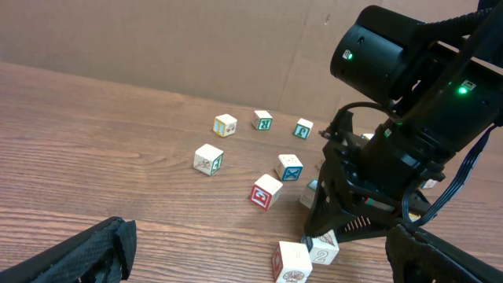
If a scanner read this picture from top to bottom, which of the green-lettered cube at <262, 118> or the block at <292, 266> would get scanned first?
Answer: the green-lettered cube
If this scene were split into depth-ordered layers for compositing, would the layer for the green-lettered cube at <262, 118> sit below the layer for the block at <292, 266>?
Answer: yes
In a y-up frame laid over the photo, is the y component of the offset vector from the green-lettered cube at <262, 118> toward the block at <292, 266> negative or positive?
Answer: negative
